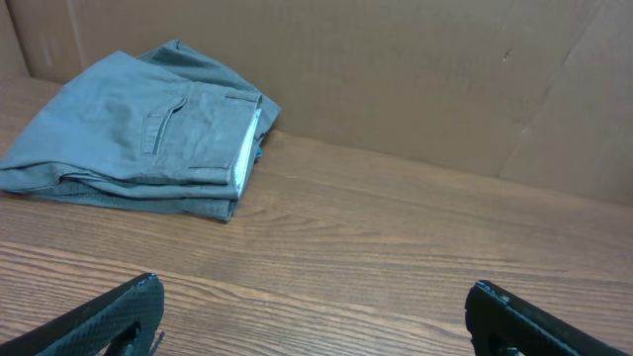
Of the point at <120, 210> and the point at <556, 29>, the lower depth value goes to the point at <120, 210>.
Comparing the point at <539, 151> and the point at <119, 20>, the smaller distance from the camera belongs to the point at <119, 20>.
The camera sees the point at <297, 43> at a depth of 20.8 inches.
